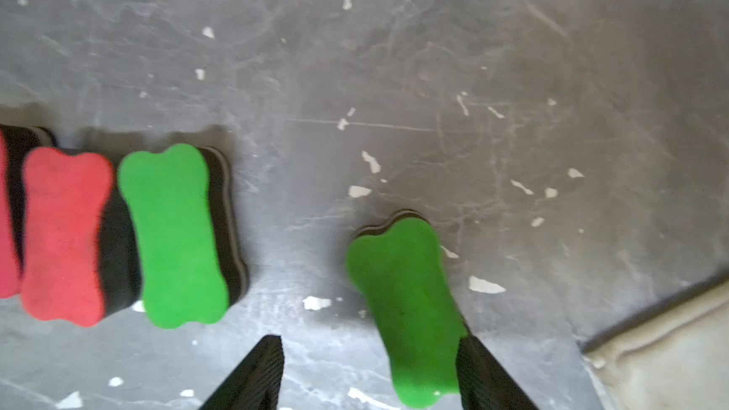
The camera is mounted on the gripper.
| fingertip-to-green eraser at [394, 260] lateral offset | 1 centimeter right |
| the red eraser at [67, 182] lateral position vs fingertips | 13 centimeters left |
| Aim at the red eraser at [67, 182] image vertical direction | up |
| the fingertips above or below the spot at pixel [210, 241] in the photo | below |
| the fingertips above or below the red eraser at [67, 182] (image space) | below |
